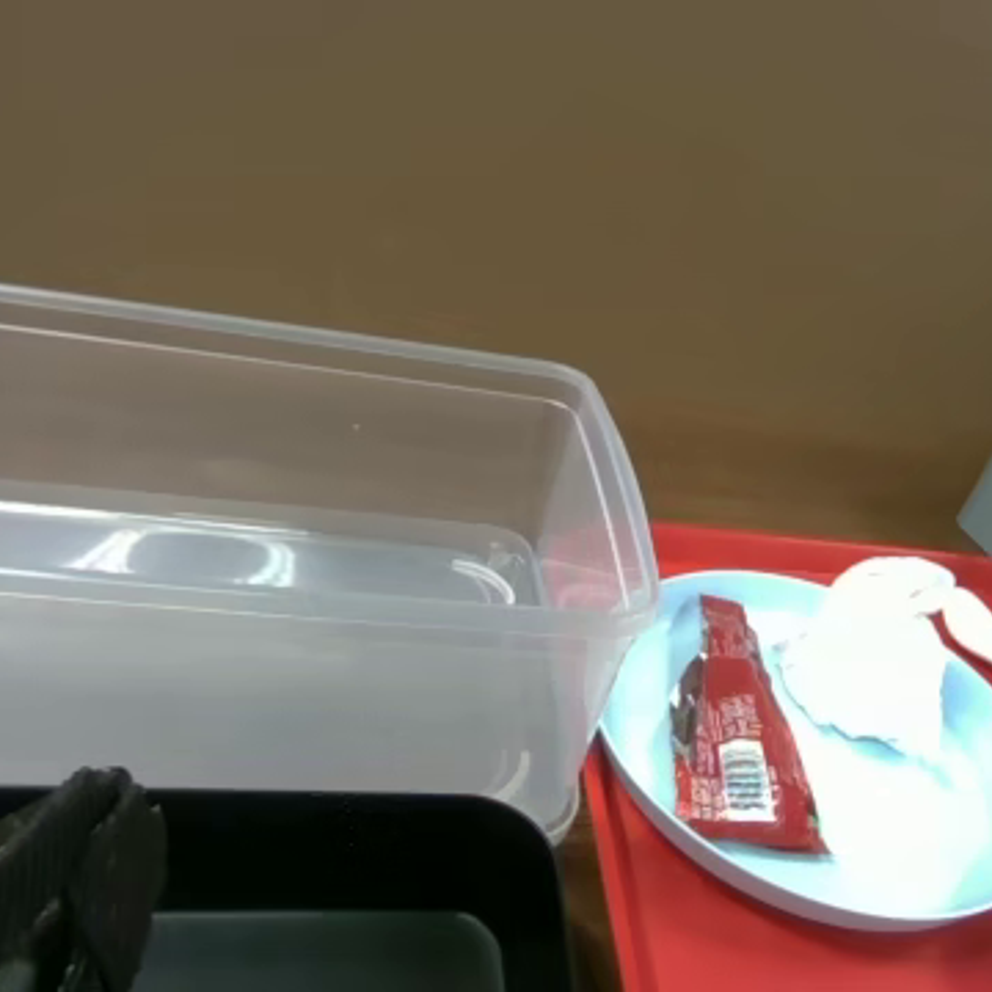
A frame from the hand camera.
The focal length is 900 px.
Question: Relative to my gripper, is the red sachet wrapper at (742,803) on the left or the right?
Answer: right

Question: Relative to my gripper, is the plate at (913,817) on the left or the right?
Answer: right

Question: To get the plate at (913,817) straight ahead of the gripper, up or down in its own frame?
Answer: down

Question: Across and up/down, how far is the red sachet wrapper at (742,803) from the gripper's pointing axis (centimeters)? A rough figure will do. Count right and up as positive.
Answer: (5, -16)

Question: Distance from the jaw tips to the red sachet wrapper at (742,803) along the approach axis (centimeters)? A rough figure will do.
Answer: 17

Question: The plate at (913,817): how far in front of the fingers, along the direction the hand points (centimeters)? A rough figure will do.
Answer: 18

